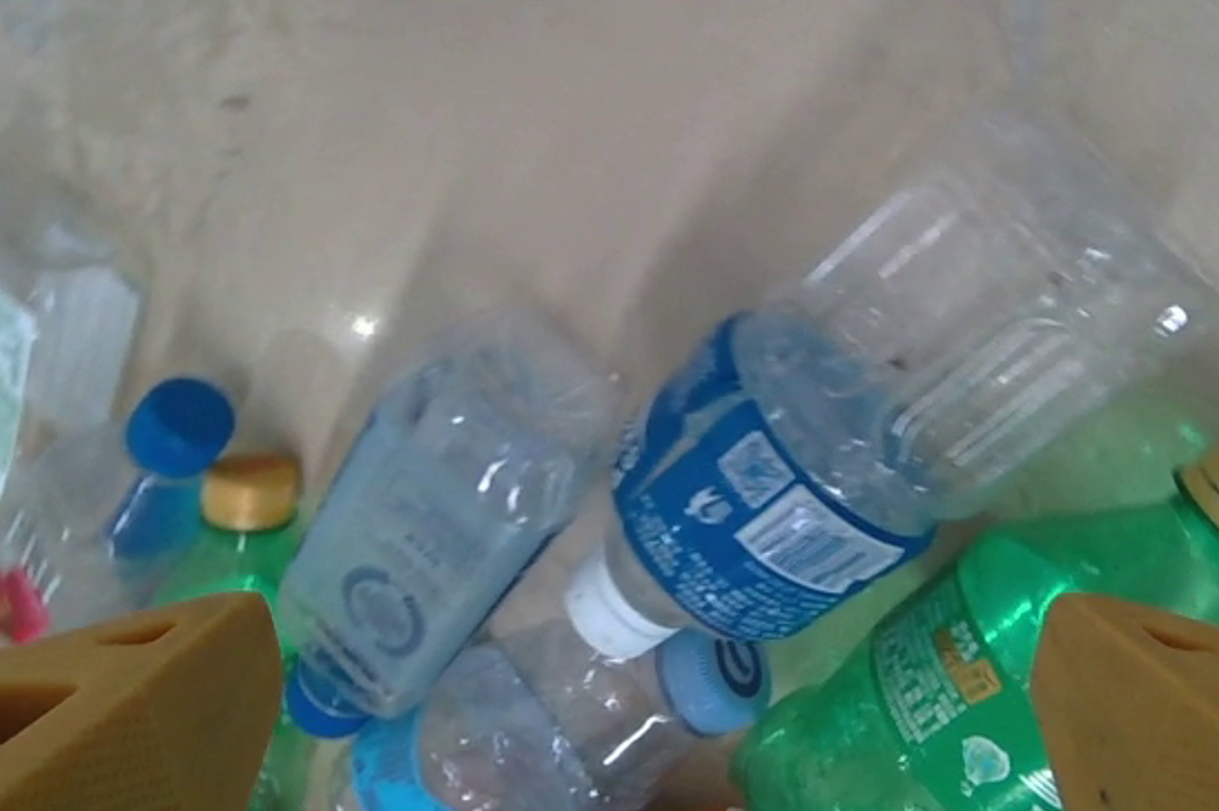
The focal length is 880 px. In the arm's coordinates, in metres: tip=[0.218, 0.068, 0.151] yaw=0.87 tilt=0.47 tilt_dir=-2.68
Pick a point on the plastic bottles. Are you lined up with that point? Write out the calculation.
Plastic bottles: pixel (812, 482)
Spot straight below the gripper: (843, 390)
Gap right in the image ≈ -0.004 m
Gap up in the image ≈ -0.017 m
Image right, in the arm's axes = (cos(yaw), sin(yaw)) = (cos(0.87), sin(0.87)) = (0.645, 0.764)
Image up, in the arm's axes = (-sin(yaw), cos(yaw)) = (-0.764, 0.645)
Move = gap right * image right + gap up * image up = -0.004 * (0.645, 0.764) + (-0.017) * (-0.764, 0.645) = (0.010, -0.014) m
New position = tip + move = (0.218, 0.068) + (0.010, -0.014) = (0.228, 0.054) m
Length of the move = sqrt(0.010^2 + (-0.014)^2) = 0.017 m
Lined up (within 0.02 m)? 0.017 < 0.02, so yes
